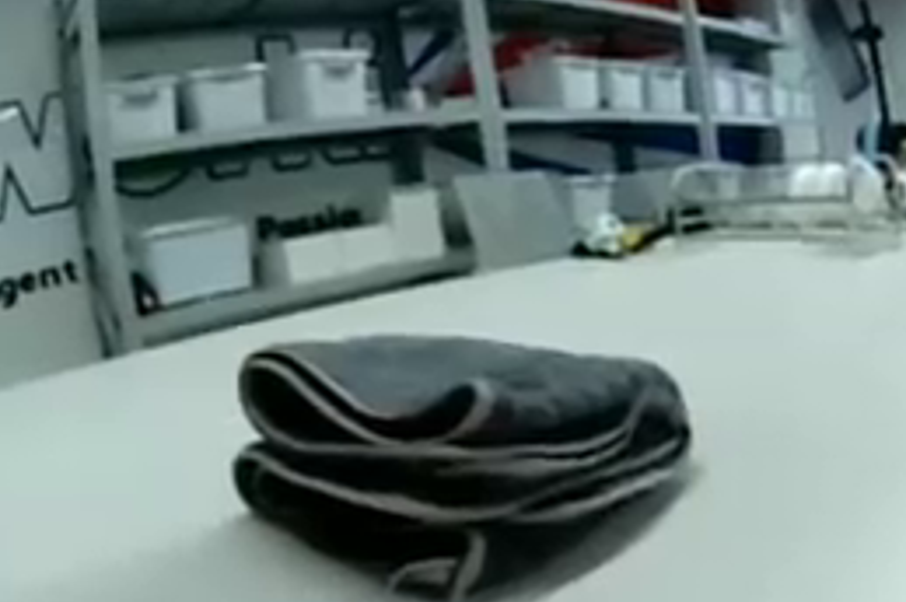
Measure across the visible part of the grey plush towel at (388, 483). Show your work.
Actual span: about 22.1 cm
Endpoints: (236, 483), (669, 483)
Span in pixels = 669 - 236 = 433 px
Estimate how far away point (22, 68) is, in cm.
233.9
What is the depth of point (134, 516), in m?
0.426
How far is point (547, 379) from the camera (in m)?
0.327
